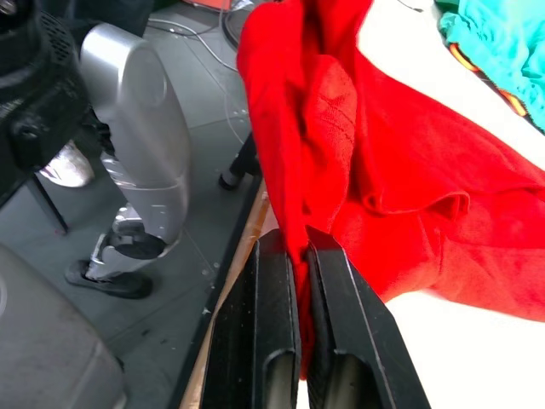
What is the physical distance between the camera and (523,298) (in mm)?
174

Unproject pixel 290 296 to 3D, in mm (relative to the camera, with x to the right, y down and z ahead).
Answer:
(4, 18, 66)

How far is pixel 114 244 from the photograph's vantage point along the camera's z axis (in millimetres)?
702

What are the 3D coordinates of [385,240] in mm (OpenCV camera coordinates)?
(48, 16, 139)

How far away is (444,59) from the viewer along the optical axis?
0.36 meters

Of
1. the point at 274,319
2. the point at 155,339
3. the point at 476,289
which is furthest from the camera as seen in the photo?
the point at 155,339

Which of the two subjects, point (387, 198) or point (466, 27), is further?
point (466, 27)

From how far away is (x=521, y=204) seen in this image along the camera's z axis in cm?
21.2

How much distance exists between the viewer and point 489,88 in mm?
363

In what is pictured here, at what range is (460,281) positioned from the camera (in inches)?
6.12

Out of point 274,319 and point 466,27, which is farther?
point 466,27

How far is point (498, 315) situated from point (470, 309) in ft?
0.08

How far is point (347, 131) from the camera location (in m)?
0.13

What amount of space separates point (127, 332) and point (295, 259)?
0.80 m

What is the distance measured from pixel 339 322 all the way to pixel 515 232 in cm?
18.9

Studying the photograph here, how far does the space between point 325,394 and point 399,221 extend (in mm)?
106

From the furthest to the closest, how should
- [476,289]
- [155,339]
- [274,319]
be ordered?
[155,339]
[476,289]
[274,319]

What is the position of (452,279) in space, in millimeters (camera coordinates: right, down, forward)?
(85, 36, 153)

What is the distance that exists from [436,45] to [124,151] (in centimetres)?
37.0

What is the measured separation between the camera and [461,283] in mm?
156

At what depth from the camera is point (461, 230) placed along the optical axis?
17.9cm

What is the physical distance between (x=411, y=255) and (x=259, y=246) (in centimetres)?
8.8

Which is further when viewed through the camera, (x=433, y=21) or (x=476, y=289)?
(x=433, y=21)
